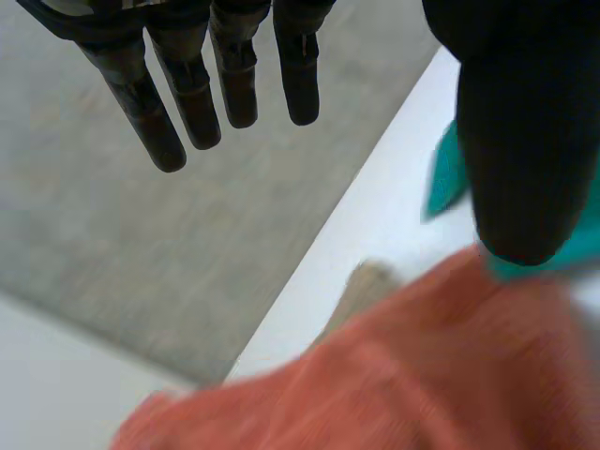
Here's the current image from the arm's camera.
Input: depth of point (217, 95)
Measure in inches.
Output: Somewhere near 22.6 in.
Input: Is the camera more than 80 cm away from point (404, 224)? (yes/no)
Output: No
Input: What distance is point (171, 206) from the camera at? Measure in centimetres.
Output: Roughly 58.9 cm from the viewpoint.
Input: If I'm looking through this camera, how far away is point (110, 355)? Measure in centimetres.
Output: Close to 56.9 cm.
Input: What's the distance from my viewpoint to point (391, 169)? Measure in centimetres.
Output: It's roughly 50.8 cm from the lens.
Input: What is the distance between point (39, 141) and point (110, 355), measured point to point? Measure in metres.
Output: 0.340 m
